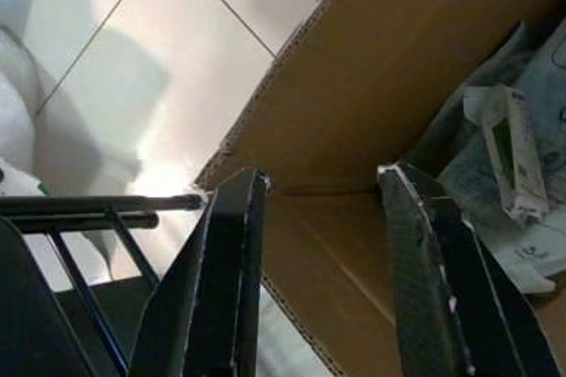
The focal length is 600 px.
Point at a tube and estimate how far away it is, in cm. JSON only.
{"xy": [519, 157], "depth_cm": 42.6}
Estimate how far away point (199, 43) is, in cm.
83.2
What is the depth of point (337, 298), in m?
0.337
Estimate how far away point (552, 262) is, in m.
0.370
